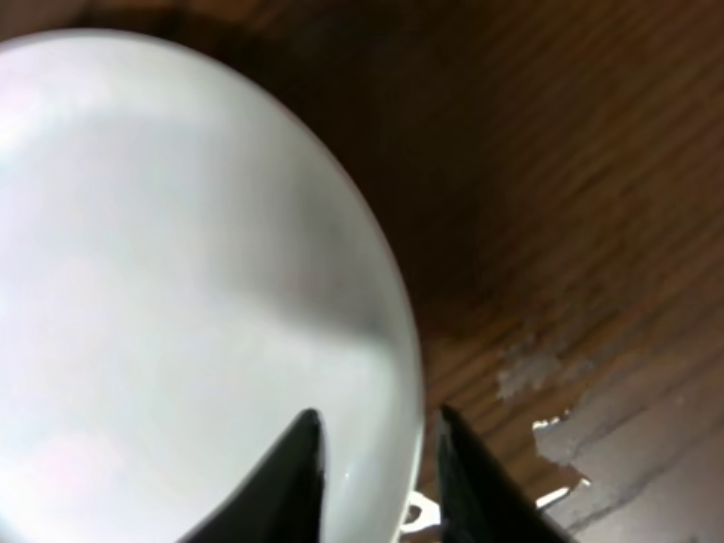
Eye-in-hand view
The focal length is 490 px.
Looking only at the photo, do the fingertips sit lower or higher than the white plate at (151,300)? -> Lower.
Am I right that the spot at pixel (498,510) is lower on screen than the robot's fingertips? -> Yes.
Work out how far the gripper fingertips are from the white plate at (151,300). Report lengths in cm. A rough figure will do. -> 8 centimetres.
